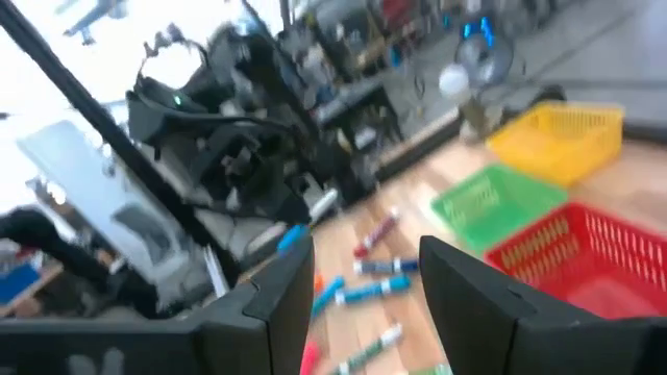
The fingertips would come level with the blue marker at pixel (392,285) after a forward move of two hundred ninety-four millimetres.
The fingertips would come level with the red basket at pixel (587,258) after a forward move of two hundred one millimetres.
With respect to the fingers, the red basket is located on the right.
